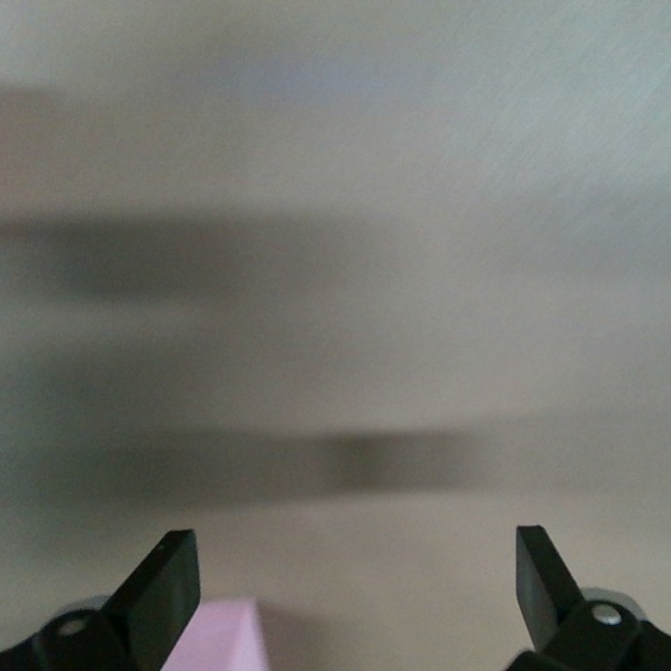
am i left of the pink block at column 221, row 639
No.
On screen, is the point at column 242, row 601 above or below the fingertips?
Below.
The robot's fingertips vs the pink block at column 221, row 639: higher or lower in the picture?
Higher.
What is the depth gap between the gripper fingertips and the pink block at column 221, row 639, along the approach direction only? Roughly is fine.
3 in.
